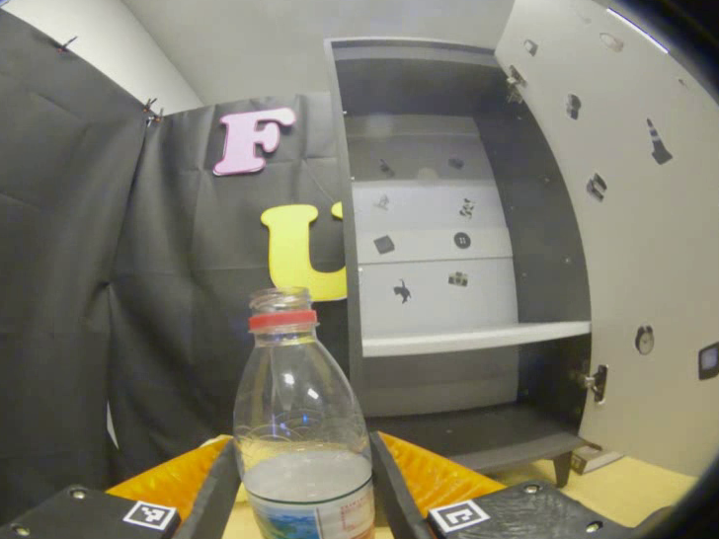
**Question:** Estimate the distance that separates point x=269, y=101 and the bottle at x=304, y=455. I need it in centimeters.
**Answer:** Estimated: 135.3 cm.

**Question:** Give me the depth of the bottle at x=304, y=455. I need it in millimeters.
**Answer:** It's roughly 98 mm from the lens.

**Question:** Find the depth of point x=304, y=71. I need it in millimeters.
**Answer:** 2124 mm or so.

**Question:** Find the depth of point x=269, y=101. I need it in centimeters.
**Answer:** About 108.5 cm from the camera.

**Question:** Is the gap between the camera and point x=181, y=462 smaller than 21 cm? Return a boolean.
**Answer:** true

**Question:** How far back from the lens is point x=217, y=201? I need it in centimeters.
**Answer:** It's 91.5 cm away.

